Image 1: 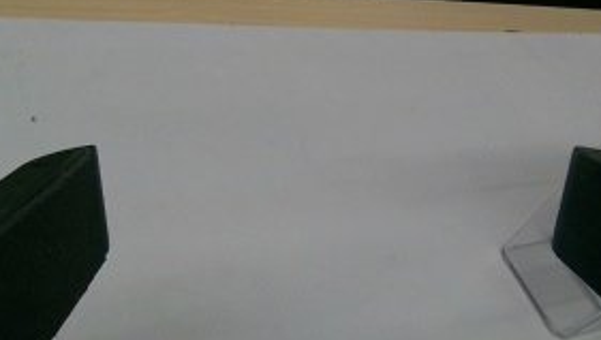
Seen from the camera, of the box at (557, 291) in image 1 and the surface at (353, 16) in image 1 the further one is the surface at (353, 16) in image 1.
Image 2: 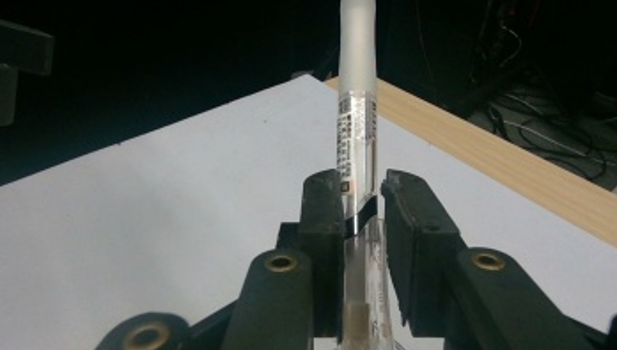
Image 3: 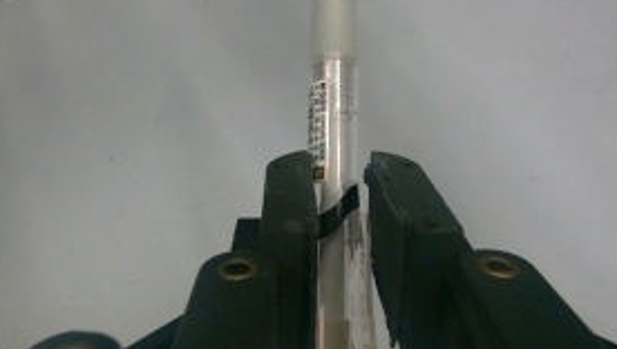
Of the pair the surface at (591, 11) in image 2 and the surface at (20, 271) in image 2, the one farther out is the surface at (591, 11) in image 2.
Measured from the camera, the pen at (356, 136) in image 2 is 11 cm away.
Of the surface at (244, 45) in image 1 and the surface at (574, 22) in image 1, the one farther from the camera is the surface at (574, 22) in image 1.
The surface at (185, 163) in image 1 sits 28 cm from the camera.
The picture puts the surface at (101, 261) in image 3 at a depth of 20 cm.
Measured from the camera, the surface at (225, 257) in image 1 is 24 cm away.
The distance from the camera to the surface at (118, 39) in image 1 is 34 cm.
